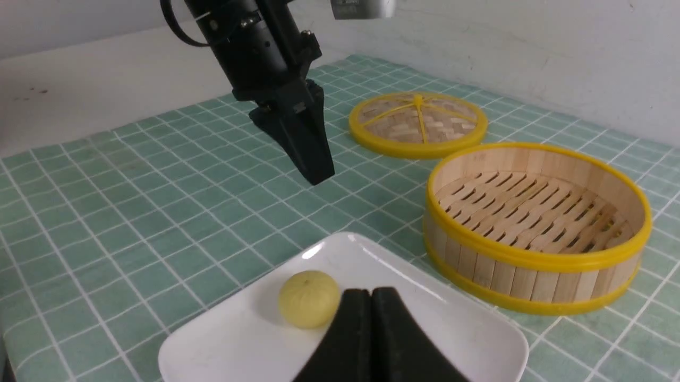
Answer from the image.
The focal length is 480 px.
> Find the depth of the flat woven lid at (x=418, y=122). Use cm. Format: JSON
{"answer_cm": 77.9}
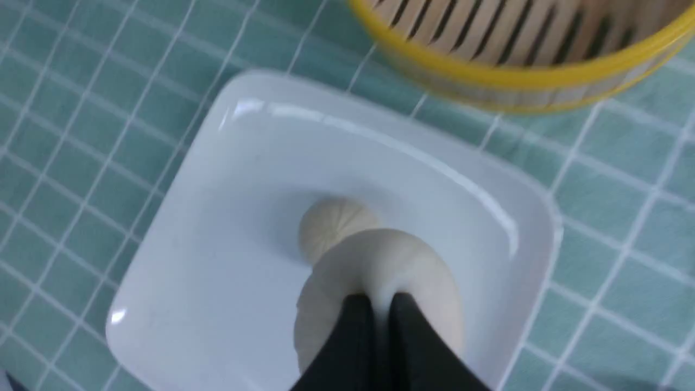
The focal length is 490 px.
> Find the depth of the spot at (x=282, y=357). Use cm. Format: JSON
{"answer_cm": 33.9}
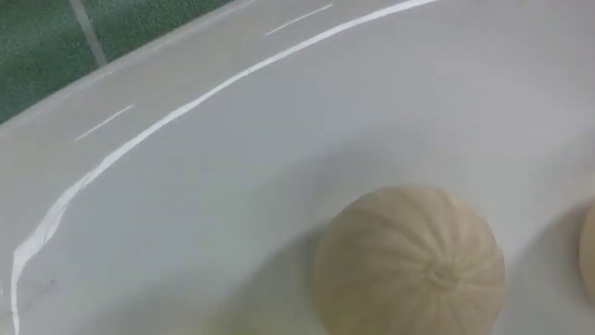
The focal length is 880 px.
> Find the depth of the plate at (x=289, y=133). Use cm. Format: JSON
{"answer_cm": 25.6}
